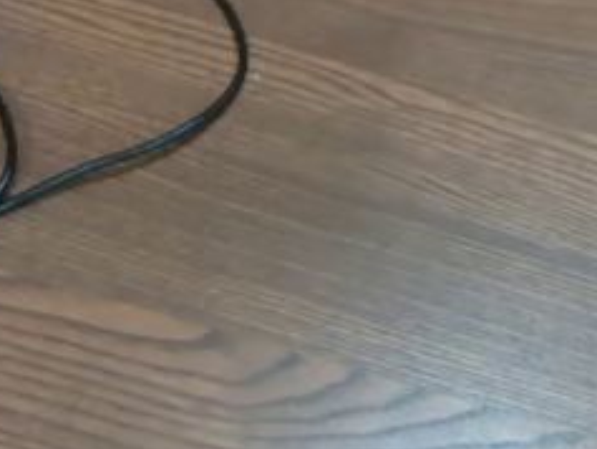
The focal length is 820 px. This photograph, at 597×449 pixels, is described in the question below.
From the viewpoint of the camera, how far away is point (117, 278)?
0.41 m

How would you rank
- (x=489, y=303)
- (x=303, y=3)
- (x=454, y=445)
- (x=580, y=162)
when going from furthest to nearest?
(x=303, y=3), (x=580, y=162), (x=489, y=303), (x=454, y=445)

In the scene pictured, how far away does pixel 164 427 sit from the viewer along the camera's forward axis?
0.38m

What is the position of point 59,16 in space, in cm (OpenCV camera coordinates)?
(-12.2, -10.8, 46.6)

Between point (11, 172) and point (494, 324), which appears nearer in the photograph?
point (494, 324)

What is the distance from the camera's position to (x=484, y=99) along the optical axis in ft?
1.47

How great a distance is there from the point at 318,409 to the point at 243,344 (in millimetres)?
47

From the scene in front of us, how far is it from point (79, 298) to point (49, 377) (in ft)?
0.12

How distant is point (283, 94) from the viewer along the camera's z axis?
447mm

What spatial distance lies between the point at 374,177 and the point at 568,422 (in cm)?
15.8

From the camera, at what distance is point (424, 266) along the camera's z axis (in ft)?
1.34

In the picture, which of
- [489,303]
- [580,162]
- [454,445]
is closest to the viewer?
[454,445]

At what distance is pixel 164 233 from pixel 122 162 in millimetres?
44

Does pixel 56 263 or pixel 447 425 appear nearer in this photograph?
pixel 447 425

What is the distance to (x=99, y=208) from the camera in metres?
0.42

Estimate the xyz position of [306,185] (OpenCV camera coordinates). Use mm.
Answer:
(5, -19, 426)

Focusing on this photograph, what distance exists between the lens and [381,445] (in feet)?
1.22

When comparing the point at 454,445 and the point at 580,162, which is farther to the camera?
the point at 580,162

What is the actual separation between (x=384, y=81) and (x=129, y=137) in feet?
0.44

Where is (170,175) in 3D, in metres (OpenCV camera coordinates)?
(-0.061, -0.024, 0.428)

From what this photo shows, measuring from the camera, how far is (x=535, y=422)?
0.38 m

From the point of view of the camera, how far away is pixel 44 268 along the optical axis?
409 millimetres

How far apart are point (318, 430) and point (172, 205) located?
0.13 m
